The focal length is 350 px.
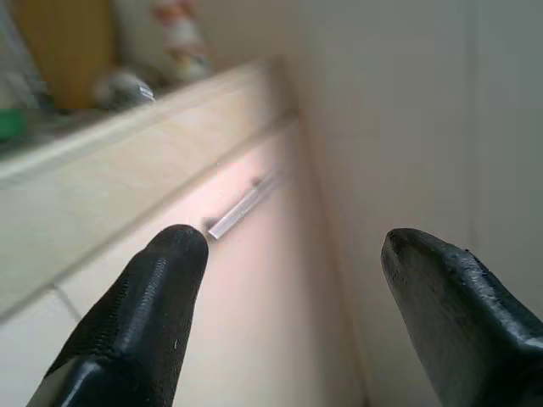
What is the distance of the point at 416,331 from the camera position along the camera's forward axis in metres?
0.084

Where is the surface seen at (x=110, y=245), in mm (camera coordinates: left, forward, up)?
(106, 226, -27)

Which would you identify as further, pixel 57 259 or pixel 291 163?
pixel 291 163

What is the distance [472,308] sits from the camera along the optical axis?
0.207ft

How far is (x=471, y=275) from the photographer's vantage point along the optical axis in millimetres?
67

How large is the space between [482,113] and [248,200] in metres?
0.273

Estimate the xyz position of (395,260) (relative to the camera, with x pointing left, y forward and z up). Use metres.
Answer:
(-0.033, 0.095, -0.016)

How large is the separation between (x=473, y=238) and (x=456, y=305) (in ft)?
1.523

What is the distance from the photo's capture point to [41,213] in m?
0.185

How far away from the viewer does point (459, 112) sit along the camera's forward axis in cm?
38.7

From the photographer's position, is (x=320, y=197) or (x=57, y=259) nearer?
(x=57, y=259)

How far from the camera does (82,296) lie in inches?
8.40

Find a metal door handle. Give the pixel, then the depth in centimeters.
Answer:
(241, 209), 35.2 centimeters

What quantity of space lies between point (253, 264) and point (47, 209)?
229mm

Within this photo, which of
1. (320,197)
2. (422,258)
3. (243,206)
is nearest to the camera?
(422,258)

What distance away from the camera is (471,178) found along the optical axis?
0.423 meters

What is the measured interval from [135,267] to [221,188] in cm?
25.3

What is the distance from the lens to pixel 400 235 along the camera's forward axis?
9.4cm
